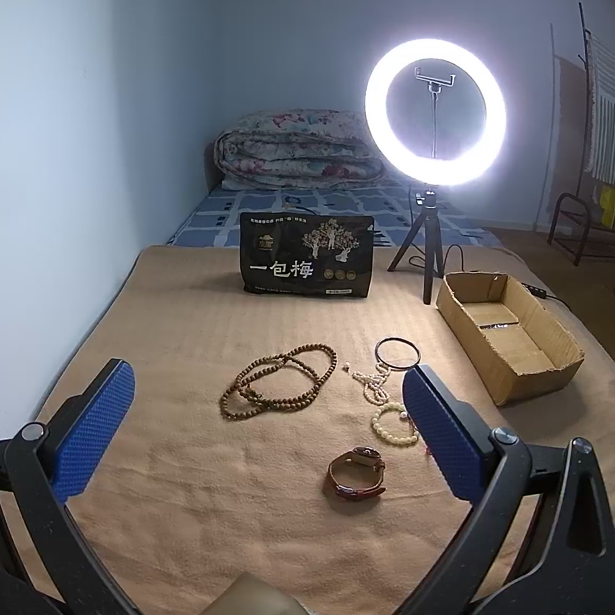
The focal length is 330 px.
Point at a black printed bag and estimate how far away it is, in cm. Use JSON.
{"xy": [293, 252], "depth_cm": 56.7}
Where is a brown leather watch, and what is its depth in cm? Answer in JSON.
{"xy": [367, 456], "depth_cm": 28.5}
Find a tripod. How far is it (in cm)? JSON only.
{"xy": [428, 216], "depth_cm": 54.2}
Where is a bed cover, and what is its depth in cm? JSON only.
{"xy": [214, 223], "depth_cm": 97.6}
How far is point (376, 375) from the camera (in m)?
0.401
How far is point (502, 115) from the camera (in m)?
0.403
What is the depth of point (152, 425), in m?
0.343
